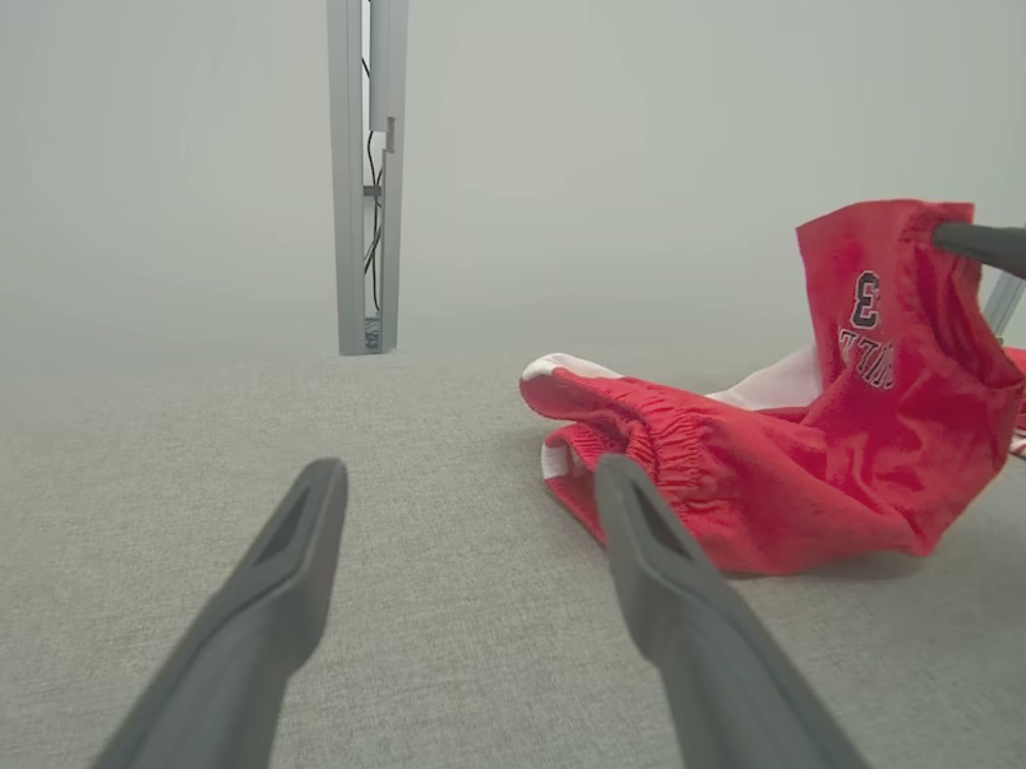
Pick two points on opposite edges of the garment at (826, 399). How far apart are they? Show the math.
Physical size: about 19.1 cm
Edges: (549, 487), (998, 345)
Size in the image = sqrt((998 - 549)^2 + (487 - 345)^2) = 471 px
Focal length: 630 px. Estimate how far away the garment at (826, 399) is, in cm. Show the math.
Distance from the camera = focal length * physical size / size in the image = 630 * 19.1 / 471 = 25.5 cm
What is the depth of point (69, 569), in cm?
24.2
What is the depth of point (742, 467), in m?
0.24
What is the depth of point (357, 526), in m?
0.28
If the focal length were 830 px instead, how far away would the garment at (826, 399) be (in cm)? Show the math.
Distance from the camera = focal length * physical size / size in the image = 830 * 19.1 / 471 = 33.7 cm
